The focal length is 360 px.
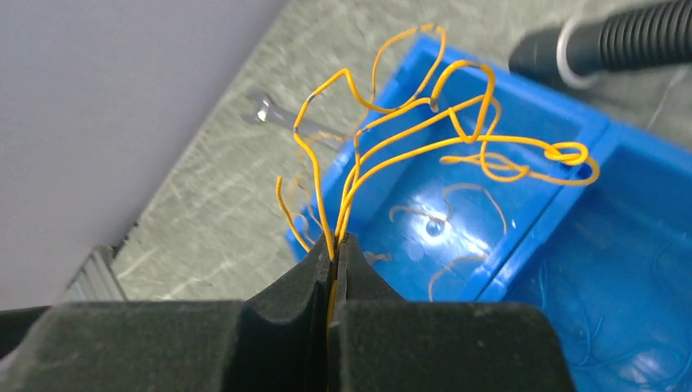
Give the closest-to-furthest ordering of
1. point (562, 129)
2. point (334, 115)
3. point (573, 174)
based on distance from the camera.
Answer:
point (573, 174) → point (562, 129) → point (334, 115)

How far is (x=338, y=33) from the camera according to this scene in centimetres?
46.3

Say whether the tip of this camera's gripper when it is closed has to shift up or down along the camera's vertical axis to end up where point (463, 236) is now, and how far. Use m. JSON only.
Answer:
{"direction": "down", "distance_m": 0.022}

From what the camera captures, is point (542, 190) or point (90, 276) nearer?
point (542, 190)

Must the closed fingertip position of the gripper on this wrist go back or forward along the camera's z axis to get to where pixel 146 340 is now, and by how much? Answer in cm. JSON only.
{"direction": "back", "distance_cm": 11.8}

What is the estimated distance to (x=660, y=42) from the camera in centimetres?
22.9

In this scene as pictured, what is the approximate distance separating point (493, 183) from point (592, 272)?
0.367 ft

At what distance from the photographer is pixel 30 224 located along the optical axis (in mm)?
492

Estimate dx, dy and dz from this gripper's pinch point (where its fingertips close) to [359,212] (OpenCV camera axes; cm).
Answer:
(1.3, 0.0, 21.5)

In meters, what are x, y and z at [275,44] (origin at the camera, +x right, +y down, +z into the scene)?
(-0.111, -0.216, 0.508)

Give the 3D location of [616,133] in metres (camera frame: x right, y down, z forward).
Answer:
(0.163, -0.038, 0.216)

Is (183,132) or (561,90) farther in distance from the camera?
(183,132)

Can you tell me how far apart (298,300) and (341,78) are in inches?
16.04

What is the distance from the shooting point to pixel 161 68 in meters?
0.49

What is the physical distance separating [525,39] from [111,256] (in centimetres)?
67.8

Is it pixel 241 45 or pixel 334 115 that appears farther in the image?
pixel 241 45

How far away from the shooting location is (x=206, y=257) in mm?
491

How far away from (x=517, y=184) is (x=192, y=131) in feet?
1.63

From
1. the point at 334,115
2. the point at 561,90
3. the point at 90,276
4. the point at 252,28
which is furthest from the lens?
the point at 90,276

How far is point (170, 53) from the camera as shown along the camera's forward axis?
48.3 centimetres

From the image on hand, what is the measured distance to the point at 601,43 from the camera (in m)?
0.26

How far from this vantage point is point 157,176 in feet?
1.93

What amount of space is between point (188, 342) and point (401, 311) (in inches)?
0.75

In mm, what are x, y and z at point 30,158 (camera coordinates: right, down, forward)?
(-406, -45, 442)

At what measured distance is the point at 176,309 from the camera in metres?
0.03

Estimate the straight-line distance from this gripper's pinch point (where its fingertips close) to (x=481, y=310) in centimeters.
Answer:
11.8

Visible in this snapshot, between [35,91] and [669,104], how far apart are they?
0.65 meters
